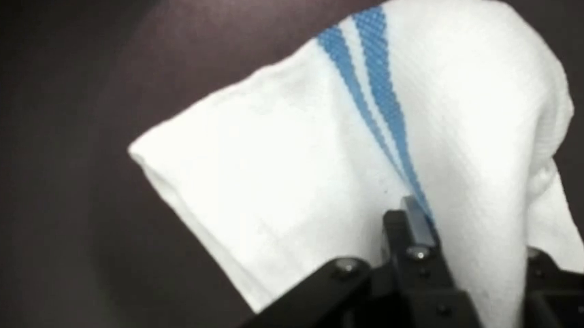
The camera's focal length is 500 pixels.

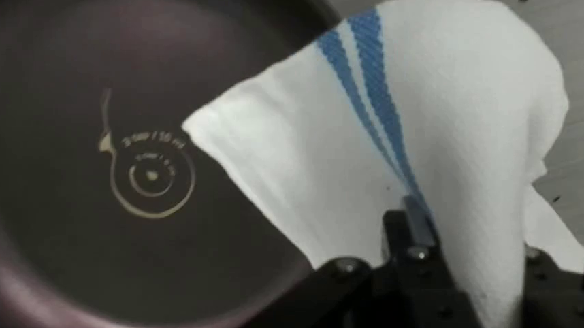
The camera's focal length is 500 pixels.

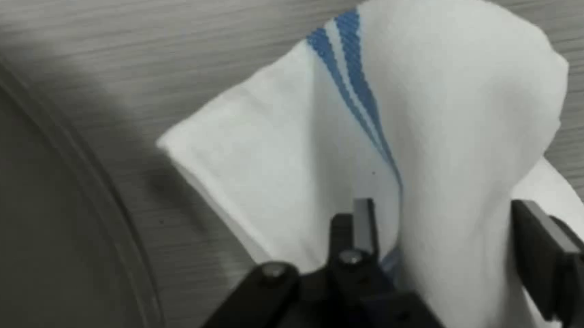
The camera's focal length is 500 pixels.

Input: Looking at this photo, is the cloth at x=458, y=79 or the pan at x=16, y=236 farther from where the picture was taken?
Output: pan
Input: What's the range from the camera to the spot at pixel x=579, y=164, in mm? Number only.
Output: 192
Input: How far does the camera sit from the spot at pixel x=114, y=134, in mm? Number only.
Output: 219
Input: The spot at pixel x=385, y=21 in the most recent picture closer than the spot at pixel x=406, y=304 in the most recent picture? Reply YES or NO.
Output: NO.
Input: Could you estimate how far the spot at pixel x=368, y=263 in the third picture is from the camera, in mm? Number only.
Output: 123
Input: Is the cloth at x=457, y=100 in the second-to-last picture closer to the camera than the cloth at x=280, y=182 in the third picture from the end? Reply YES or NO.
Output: YES.
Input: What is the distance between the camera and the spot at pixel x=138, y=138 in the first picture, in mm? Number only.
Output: 190
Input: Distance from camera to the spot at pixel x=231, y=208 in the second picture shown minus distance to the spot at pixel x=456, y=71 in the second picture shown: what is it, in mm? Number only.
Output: 231
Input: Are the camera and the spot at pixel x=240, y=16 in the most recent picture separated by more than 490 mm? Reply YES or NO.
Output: NO.
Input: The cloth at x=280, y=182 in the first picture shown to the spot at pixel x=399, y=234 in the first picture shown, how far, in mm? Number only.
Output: 53
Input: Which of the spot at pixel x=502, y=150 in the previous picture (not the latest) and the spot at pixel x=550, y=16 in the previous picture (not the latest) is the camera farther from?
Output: spot at pixel x=550, y=16 in the previous picture (not the latest)
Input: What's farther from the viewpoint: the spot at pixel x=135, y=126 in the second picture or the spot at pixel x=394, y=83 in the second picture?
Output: spot at pixel x=135, y=126 in the second picture
